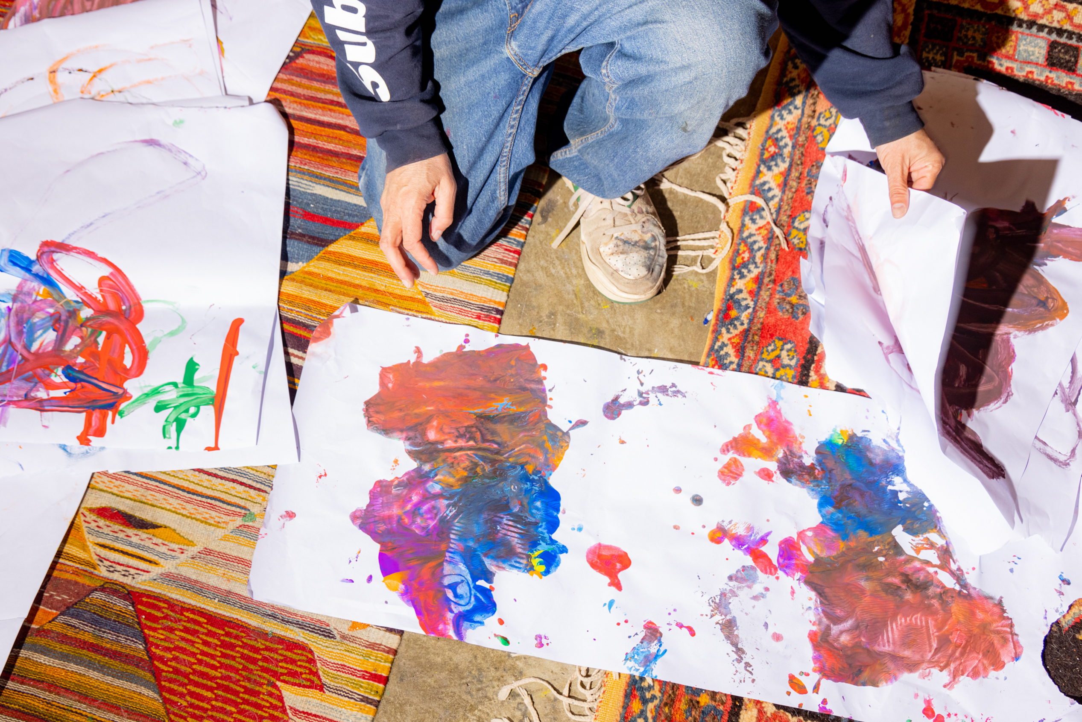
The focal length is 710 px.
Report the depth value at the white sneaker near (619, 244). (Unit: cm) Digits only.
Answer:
112.2
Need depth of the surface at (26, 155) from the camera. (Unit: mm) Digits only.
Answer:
1128
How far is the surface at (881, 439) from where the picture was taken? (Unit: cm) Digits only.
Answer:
106.9
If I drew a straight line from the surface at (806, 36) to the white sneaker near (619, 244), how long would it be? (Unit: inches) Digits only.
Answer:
15.0
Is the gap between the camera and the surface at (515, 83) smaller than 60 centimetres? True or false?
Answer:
false
